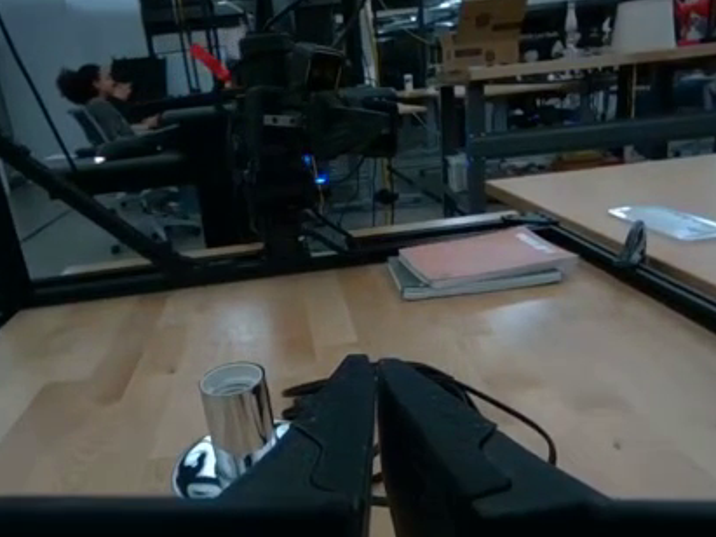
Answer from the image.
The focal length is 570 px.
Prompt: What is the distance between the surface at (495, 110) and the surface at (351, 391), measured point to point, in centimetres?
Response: 367.8 centimeters

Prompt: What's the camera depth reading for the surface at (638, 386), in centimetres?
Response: 43.8 centimeters

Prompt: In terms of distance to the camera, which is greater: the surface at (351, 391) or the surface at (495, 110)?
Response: the surface at (495, 110)

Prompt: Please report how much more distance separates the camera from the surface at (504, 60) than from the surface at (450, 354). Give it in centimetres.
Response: 201.2 centimeters

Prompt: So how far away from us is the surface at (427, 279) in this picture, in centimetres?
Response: 63.7 centimeters

